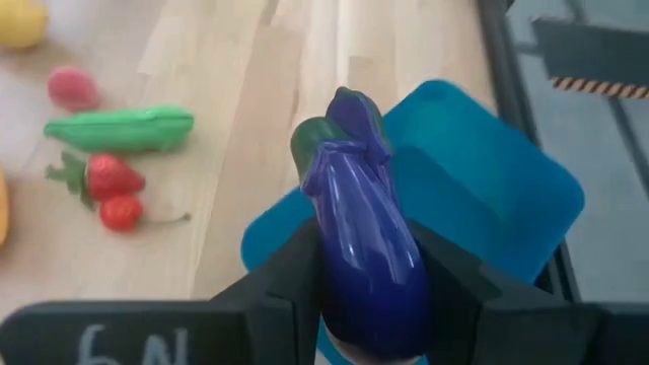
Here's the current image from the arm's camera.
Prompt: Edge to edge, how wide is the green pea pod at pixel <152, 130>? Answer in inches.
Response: 1.1

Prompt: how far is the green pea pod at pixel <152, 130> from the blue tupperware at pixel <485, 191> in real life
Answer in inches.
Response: 10.2

